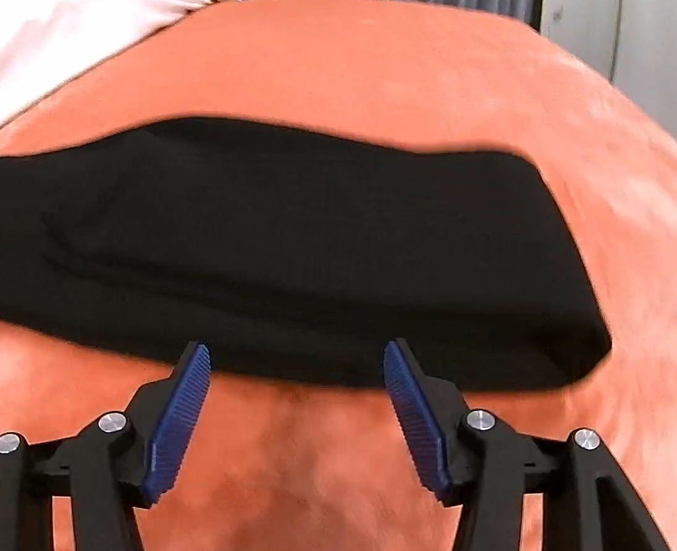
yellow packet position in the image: No yellow packet in this image.
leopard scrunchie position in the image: Not in view.
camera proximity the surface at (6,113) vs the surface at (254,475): The surface at (254,475).
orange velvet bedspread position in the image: (422,60)
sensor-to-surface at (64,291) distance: 18.8 cm.
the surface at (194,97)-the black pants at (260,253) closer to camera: The black pants at (260,253).
